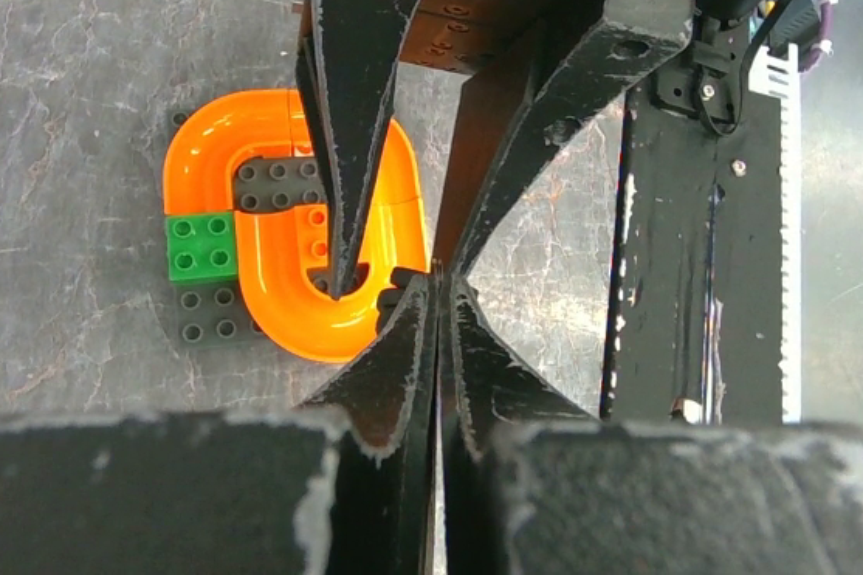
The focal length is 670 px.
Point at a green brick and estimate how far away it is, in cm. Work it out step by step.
Location: (202, 234)
Edge pixels: (199, 215), (204, 282)
Size in the image = √((204 − 199)² + (282 − 215)²) = 67 px
Physical size ≈ 3.2 cm
Distance from the camera = focal length × physical size / size in the image = 670 × 3.2 / 67 = 32.0 cm
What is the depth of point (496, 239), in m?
0.39
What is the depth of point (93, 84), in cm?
35.7
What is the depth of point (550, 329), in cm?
38.5
